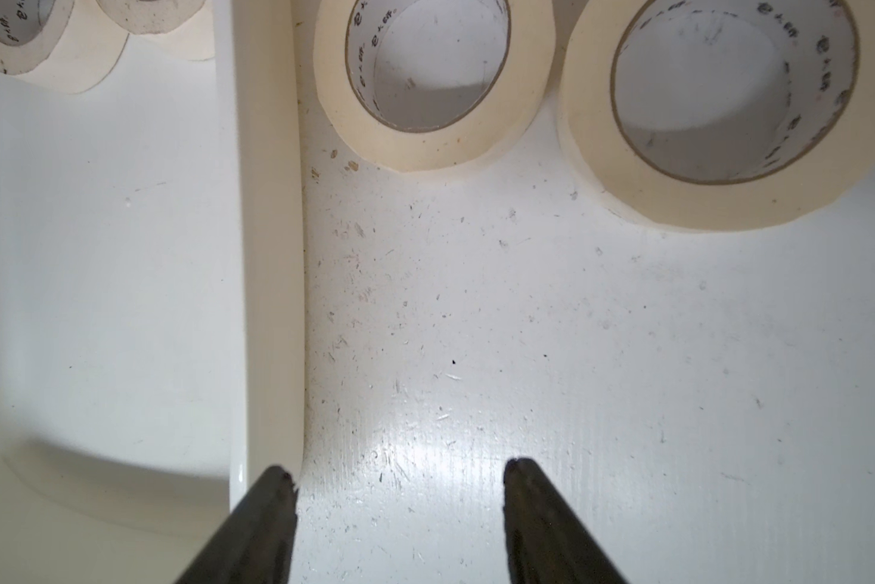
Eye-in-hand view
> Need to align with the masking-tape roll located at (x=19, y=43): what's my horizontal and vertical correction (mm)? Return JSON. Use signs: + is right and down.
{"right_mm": -267, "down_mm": -91}
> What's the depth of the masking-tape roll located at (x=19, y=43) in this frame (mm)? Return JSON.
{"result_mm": 282}
